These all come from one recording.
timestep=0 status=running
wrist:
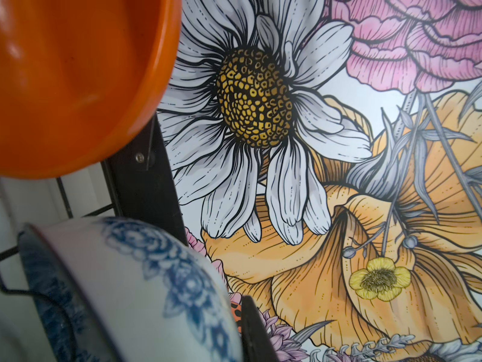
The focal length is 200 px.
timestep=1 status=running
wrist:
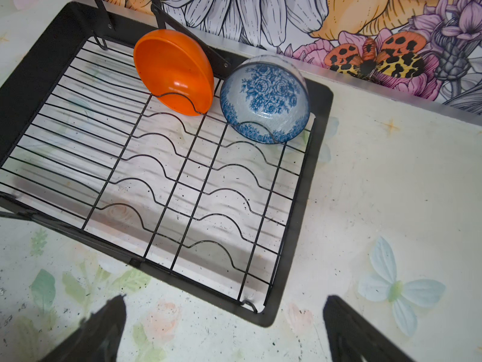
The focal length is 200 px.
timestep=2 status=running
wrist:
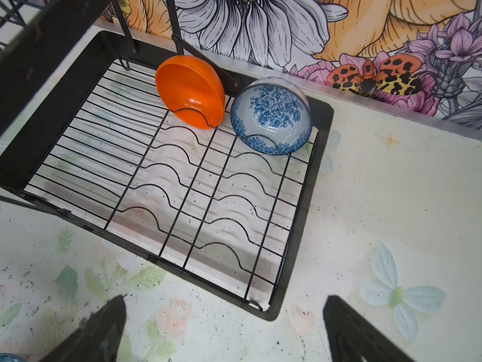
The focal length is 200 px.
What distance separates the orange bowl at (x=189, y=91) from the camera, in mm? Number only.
326

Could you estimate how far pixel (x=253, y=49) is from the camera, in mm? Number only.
424

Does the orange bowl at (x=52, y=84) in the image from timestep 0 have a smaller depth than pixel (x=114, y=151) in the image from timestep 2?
Yep.

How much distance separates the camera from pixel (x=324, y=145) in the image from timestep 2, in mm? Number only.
289

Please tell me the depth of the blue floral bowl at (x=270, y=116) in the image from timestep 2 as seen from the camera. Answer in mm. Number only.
342

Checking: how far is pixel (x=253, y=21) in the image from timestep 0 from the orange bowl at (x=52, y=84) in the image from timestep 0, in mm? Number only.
199

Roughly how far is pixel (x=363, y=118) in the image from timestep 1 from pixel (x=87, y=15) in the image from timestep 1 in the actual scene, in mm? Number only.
466

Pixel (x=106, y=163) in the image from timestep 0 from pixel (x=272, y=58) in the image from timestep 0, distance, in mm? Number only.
188

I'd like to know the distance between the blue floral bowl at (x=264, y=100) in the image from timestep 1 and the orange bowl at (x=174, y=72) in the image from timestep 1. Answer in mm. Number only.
137

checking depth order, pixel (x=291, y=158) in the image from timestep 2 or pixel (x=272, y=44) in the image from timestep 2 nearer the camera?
pixel (x=291, y=158) in the image from timestep 2

